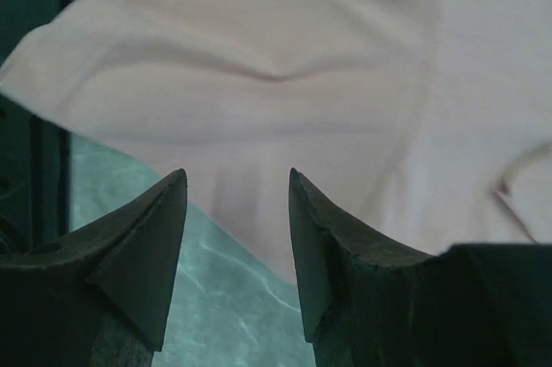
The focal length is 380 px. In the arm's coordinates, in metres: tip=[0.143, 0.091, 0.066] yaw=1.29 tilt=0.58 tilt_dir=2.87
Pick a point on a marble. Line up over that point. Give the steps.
Marble: pixel (234, 318)
Spot straight below the gripper: (241, 134)
Offset right in the image: about -0.005 m
Offset up in the image: about -0.123 m
Image right, in the arm's axes = (cos(yaw), sin(yaw)) = (cos(1.29), sin(1.29)) = (0.277, 0.961)
Image up, in the arm's axes = (-sin(yaw), cos(yaw)) = (-0.961, 0.277)
Move = offset right * image right + offset up * image up = -0.005 * (0.277, 0.961) + (-0.123) * (-0.961, 0.277) = (0.117, -0.039) m
New position = tip + move = (0.143, 0.091) + (0.117, -0.039) = (0.260, 0.052) m
Distance to move = sqrt(0.117^2 + (-0.039)^2) = 0.123 m
Lined up before the move (within 0.02 m)? 0.123 >= 0.02, so no
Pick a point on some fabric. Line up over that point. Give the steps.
Fabric: pixel (359, 45)
Spot straight below the gripper: (241, 134)
Offset right in the image: about 0.060 m
Offset up in the image: about 0.048 m
Image right, in the arm's axes = (cos(yaw), sin(yaw)) = (cos(1.29), sin(1.29)) = (0.277, 0.961)
Image up, in the arm's axes = (-sin(yaw), cos(yaw)) = (-0.961, 0.277)
Move = offset right * image right + offset up * image up = 0.060 * (0.277, 0.961) + 0.048 * (-0.961, 0.277) = (-0.030, 0.071) m
New position = tip + move = (0.143, 0.091) + (-0.030, 0.071) = (0.113, 0.162) m
Distance to move = sqrt((-0.030)^2 + 0.071^2) = 0.077 m
Lined up before the move (within 0.02 m)? 0.077 >= 0.02, so no
